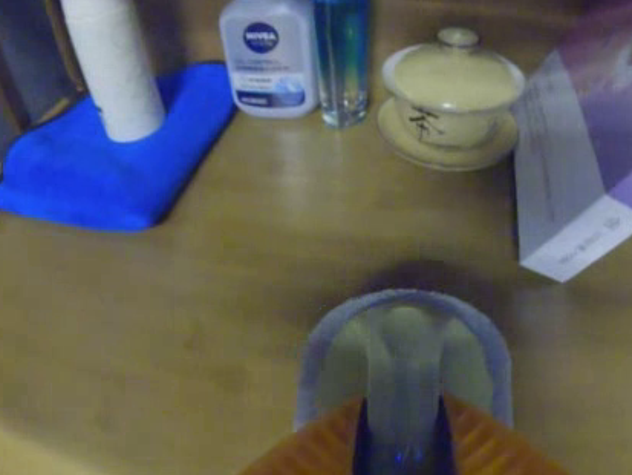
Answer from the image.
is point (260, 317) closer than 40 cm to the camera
Yes
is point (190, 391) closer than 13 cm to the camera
No
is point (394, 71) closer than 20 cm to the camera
No
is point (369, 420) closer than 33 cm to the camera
Yes
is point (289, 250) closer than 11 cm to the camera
No
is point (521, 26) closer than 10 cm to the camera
No
